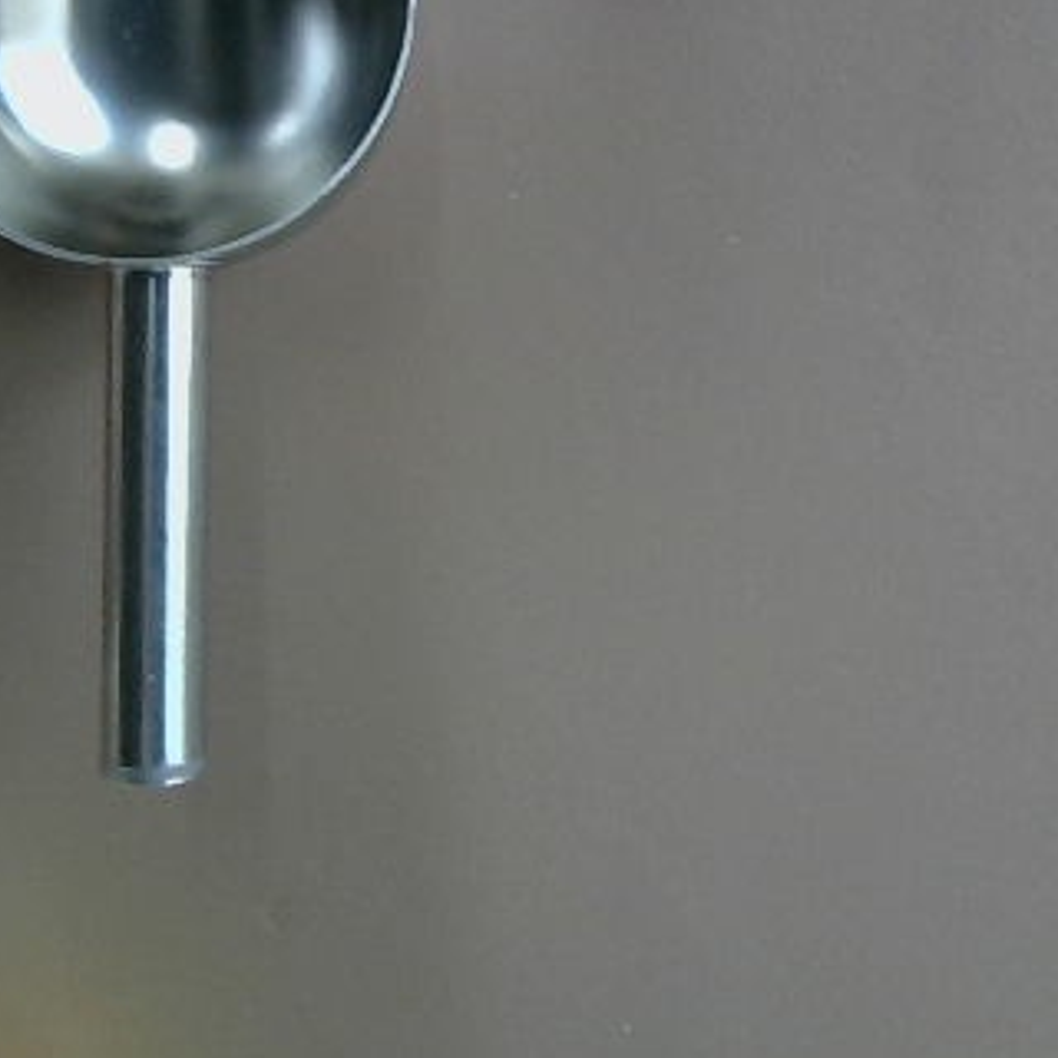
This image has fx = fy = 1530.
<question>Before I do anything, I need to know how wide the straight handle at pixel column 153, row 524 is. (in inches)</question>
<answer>0.7 inches</answer>
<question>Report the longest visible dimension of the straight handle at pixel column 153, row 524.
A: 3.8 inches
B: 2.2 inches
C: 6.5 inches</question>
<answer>A</answer>
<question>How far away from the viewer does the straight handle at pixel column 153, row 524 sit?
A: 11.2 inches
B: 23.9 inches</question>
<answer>A</answer>
